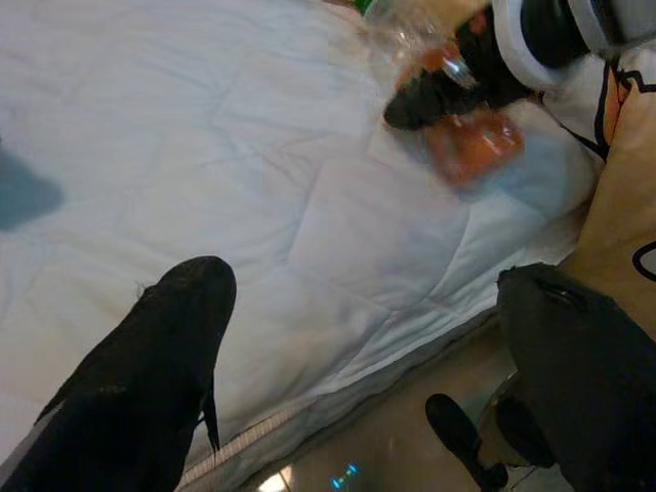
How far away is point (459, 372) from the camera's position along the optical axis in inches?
33.77

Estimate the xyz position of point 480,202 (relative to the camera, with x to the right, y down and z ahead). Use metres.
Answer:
(0.113, -0.035, 0.318)

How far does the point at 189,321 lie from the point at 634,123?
14.20 inches

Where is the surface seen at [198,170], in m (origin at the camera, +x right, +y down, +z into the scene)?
(-0.093, -0.054, 0.292)

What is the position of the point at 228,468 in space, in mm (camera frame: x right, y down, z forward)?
(-78, 167, 317)

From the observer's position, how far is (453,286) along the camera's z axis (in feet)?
1.065

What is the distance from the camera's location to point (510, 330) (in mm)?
91

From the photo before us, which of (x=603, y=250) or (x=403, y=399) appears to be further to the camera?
(x=403, y=399)

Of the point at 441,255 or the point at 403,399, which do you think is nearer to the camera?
the point at 441,255

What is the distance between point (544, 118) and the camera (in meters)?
0.340

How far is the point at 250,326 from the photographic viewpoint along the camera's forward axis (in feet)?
0.858

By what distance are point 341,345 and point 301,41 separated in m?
0.253

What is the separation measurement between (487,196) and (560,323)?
263mm

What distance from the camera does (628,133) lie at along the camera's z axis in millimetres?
315

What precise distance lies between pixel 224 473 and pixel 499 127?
12.47 inches

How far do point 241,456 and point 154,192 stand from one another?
202 millimetres

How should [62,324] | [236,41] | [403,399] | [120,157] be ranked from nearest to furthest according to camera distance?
[62,324] < [120,157] < [236,41] < [403,399]

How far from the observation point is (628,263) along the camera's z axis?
0.367m

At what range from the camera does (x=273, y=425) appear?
0.982 feet

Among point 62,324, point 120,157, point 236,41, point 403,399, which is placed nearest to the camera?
point 62,324

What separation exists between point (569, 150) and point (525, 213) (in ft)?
0.217

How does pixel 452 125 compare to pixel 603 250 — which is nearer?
pixel 452 125

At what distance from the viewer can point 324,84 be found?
33.3 cm
